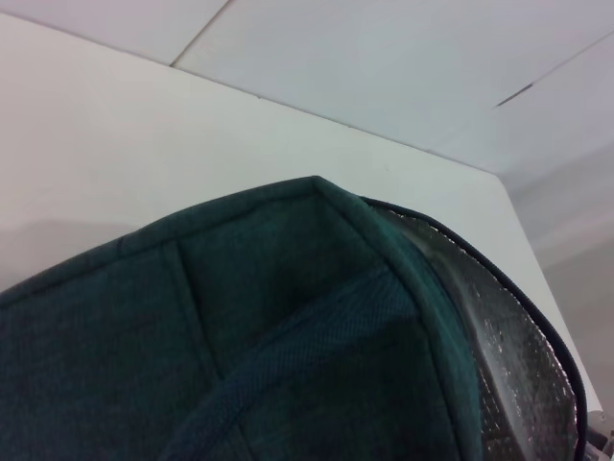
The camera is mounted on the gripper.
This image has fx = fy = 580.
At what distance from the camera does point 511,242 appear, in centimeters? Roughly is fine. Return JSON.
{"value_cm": 83}
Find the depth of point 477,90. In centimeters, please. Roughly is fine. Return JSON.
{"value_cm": 64}
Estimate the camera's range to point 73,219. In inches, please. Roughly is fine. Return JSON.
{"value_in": 14}
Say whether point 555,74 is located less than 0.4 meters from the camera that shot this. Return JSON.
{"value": false}
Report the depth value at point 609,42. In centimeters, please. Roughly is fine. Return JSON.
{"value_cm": 62}
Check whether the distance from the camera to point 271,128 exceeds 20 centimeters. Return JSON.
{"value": true}
